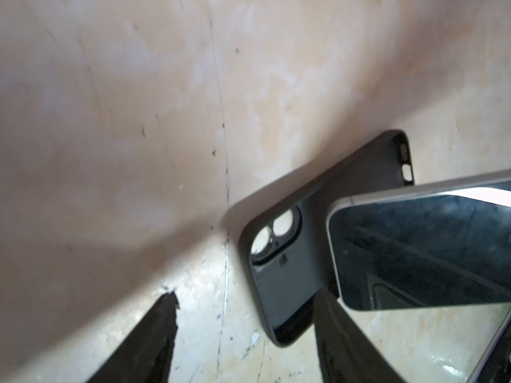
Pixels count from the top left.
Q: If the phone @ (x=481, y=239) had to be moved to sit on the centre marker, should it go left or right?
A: Left.
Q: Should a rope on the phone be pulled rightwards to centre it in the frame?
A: No.
